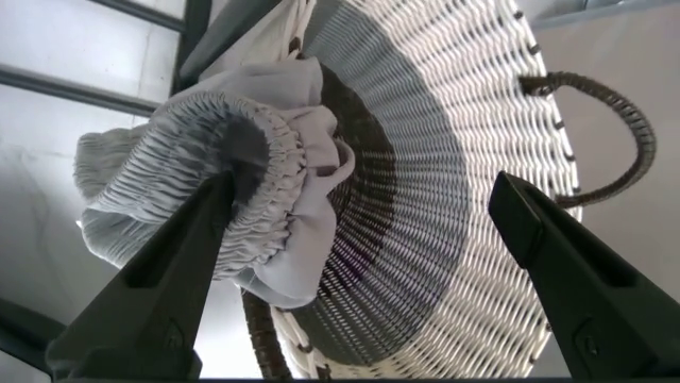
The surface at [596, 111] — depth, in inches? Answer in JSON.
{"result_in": 33.6}

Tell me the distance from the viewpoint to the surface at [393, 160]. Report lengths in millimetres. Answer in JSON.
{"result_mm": 579}

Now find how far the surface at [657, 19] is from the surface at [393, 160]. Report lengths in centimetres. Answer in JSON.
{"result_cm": 75.3}

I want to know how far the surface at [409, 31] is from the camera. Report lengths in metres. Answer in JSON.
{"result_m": 0.360}

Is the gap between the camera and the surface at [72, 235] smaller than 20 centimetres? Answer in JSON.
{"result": false}

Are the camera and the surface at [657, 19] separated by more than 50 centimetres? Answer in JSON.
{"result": true}

